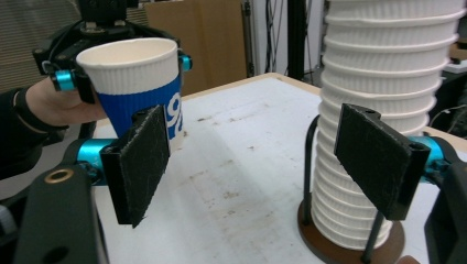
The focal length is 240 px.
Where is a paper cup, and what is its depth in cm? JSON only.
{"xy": [130, 67], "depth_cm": 15.9}
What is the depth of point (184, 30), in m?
1.79
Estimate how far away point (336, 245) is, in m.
0.24
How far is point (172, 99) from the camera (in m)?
0.19
